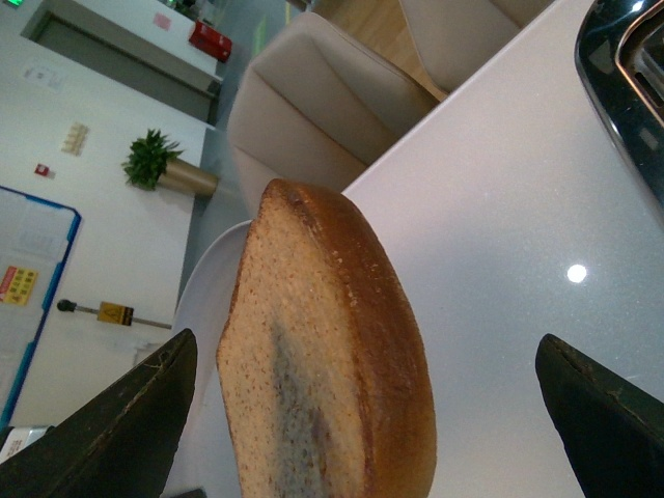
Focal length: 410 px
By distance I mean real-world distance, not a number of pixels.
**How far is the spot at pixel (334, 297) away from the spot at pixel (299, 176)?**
roughly 0.827 m

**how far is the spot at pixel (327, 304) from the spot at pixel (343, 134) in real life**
roughly 0.779 m

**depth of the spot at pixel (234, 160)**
roughly 0.884 m

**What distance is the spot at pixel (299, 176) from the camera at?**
roughly 0.895 m

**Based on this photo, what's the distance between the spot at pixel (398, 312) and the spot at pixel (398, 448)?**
roughly 0.027 m

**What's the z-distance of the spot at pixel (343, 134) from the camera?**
roughly 0.830 m

